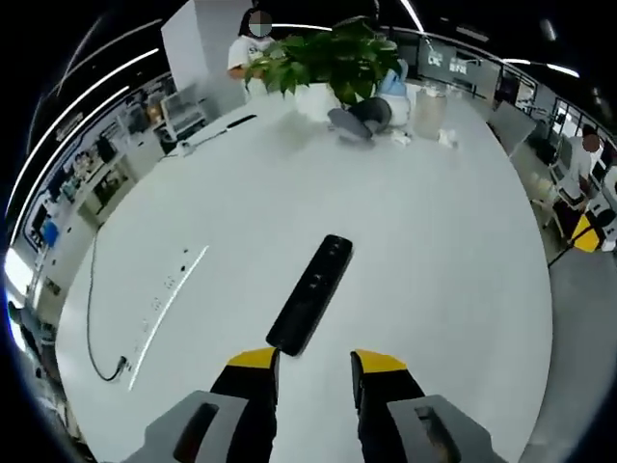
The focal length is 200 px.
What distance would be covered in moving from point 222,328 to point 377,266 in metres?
0.20

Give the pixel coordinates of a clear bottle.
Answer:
[429, 108]

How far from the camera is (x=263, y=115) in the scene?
611 mm

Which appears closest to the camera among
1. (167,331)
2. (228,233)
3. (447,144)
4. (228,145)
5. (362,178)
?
(167,331)

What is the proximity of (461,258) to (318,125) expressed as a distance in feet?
1.56

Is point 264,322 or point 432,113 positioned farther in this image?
point 432,113

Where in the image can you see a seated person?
[249, 48]

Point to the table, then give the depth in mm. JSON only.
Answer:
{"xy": [434, 270], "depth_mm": 228}

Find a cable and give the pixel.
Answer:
(89, 319)

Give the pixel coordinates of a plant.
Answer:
(333,58)

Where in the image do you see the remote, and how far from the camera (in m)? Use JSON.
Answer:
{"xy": [310, 293], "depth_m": 0.221}

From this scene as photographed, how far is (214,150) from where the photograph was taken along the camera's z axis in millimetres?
489

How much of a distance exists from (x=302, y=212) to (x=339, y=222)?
6.0 centimetres

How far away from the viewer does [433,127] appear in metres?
0.39

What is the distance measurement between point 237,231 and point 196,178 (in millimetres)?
258

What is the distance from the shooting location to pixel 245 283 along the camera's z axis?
0.25 metres

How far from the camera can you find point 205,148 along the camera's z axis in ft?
1.70

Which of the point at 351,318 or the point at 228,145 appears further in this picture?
the point at 228,145

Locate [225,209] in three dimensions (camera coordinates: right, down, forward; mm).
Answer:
(-166, -69, 330)

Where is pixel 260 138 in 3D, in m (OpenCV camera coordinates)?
(-0.159, -0.301, 0.483)

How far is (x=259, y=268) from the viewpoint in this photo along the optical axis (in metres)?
0.26

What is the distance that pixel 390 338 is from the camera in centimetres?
19.3

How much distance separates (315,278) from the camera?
23.0 centimetres
